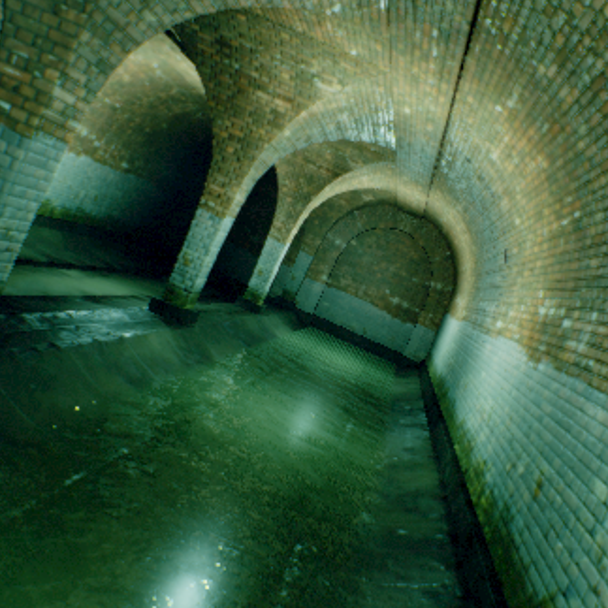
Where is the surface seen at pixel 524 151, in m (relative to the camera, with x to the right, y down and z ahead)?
(2.53, -1.74, 6.63)

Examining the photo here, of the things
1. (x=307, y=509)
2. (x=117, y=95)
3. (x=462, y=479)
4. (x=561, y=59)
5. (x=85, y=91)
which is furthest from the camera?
(x=117, y=95)

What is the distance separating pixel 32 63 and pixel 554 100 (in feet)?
14.0

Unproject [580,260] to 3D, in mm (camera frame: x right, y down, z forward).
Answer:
(2518, -391, 5221)

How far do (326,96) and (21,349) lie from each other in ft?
17.0

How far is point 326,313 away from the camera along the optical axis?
1976 centimetres

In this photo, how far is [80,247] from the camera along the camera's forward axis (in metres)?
15.0

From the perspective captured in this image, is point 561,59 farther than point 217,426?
No

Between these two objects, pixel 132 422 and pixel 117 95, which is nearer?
pixel 132 422

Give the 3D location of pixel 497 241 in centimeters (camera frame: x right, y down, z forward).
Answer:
(331, -105, 988)

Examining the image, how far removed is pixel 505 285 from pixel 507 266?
0.31m

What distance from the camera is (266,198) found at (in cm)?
2004

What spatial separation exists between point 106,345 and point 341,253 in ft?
43.0

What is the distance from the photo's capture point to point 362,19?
616 centimetres

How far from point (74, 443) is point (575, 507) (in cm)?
387

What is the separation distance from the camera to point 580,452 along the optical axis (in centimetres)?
378

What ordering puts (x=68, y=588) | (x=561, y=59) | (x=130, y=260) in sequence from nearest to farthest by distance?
(x=68, y=588)
(x=561, y=59)
(x=130, y=260)

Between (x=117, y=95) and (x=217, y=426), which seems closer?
(x=217, y=426)

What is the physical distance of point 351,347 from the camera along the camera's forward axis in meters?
19.6

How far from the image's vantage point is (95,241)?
16097mm

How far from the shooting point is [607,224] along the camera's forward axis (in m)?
4.59

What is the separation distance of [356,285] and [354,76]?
39.2 ft

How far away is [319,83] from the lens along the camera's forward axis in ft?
27.5
